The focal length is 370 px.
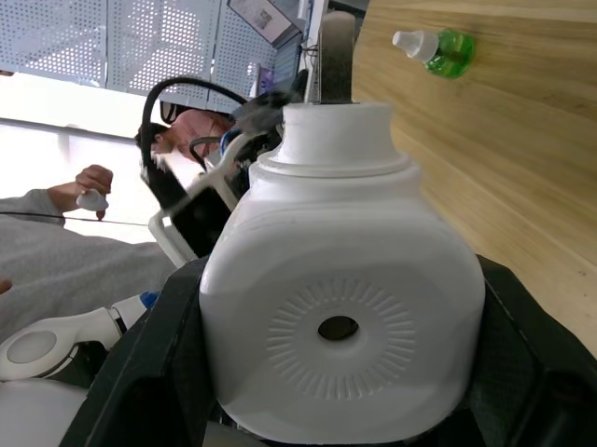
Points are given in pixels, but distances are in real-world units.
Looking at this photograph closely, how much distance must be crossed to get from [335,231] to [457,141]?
13.47 inches

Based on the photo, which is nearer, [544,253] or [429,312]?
[429,312]

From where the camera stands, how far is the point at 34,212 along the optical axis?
32.29 inches

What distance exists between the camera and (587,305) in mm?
230

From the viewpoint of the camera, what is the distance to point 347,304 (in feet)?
0.23

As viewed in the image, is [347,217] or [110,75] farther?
[110,75]

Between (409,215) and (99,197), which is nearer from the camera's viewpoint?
(409,215)

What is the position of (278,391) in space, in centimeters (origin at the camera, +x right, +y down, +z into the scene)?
(-0.4, 3.6, 7.7)

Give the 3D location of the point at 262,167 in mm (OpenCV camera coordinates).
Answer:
(-8, -11, 76)

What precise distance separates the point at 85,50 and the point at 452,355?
5.483 feet

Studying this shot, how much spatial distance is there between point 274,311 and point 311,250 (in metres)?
0.01

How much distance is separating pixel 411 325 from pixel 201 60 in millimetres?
1574

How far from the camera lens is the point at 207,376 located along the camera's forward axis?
0.252 feet

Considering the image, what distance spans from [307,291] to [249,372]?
0.89 inches

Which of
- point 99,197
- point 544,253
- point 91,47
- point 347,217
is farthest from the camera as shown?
point 91,47

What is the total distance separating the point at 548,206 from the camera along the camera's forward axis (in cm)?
26.1

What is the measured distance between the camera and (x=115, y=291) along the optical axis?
0.72 metres

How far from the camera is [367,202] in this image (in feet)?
0.23

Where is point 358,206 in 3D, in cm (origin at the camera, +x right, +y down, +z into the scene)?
(1.1, -0.3, 6.8)

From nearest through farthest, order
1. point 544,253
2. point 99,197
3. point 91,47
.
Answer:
point 544,253
point 99,197
point 91,47

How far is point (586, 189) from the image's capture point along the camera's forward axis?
0.24m

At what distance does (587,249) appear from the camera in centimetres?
23.3
